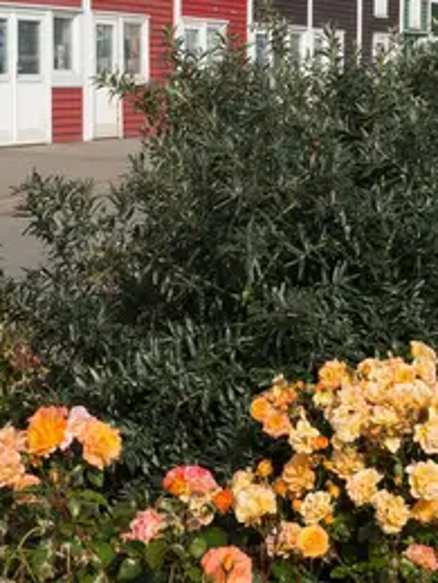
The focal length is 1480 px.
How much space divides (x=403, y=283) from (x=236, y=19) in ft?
97.2

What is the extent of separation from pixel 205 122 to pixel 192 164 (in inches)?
8.1

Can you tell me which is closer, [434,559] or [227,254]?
[434,559]

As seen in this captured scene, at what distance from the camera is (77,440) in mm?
3302

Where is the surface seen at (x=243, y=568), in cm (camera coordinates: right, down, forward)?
(4, 48, 254)

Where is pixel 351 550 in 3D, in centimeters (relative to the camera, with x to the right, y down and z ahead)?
(26, 52, 296)

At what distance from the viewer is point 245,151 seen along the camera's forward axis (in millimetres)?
3725

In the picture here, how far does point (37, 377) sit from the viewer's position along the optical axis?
12.5ft

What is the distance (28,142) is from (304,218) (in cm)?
2289

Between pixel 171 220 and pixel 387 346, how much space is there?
63 cm

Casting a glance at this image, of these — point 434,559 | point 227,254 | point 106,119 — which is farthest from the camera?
point 106,119

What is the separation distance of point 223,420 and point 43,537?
34.6 inches

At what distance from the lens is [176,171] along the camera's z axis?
150 inches

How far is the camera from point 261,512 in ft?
9.16

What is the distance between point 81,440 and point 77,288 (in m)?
1.01

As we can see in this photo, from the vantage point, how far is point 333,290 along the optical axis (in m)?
3.52

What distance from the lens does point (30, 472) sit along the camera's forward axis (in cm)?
324

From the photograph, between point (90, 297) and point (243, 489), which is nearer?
point (243, 489)

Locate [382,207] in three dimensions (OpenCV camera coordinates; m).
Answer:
(0.39, -0.20, 3.55)

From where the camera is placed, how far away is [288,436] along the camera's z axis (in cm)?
314

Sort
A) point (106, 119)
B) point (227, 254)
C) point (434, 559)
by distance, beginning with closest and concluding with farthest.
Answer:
point (434, 559)
point (227, 254)
point (106, 119)

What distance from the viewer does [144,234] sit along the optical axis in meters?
3.85

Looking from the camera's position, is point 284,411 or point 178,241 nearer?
point 284,411
